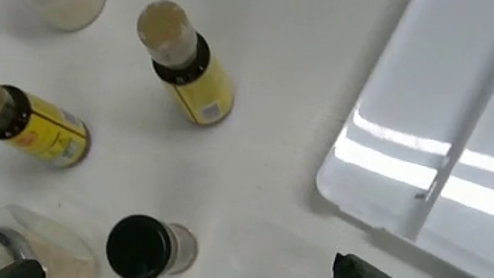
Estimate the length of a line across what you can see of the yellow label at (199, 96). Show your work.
Physical span ≈ 3.8 cm
Endpoints: (183, 108), (228, 78)
Span in the image = sqrt((228 - 183)^2 + (108 - 78)^2) = 54 px
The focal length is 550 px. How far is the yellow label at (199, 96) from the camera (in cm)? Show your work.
Depth = focal length * physical span / span in the image = 550 * 3.8 / 54 = 38.7 cm
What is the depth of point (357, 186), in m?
0.41
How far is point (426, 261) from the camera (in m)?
0.40
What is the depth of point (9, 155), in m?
0.46
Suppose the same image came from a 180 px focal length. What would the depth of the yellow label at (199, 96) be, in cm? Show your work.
Depth = focal length * physical span / span in the image = 180 * 3.8 / 54 = 12.7 cm
